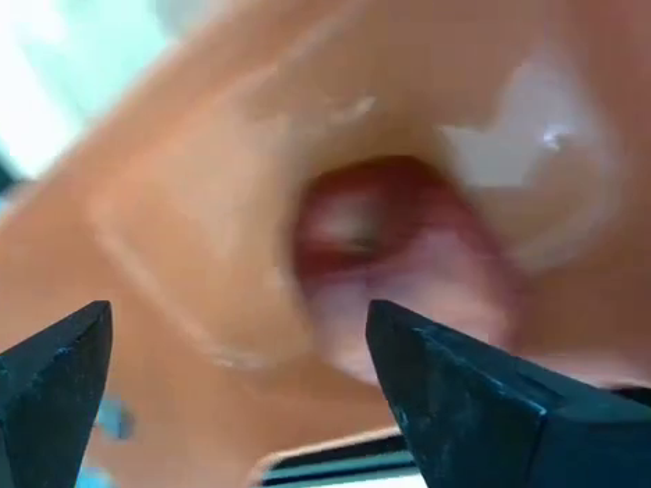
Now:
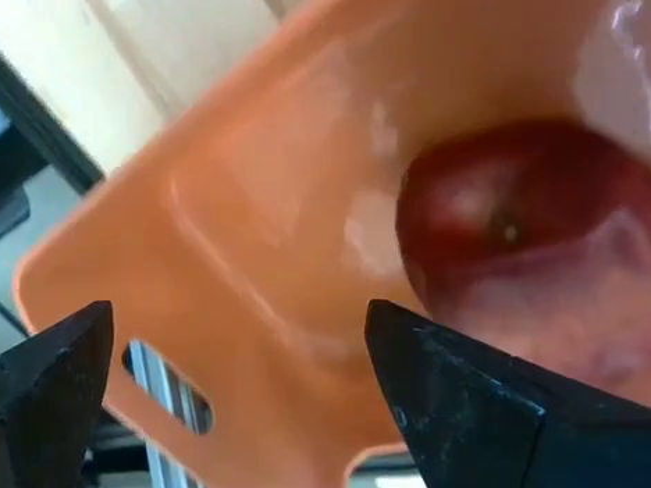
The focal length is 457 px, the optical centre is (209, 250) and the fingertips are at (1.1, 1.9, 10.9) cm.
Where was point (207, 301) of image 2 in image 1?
[131, 313]
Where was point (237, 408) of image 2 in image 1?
[154, 413]
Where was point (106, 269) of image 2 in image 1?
[30, 280]
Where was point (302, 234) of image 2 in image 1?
[218, 251]
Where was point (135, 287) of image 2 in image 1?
[59, 298]
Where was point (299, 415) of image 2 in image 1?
[216, 420]
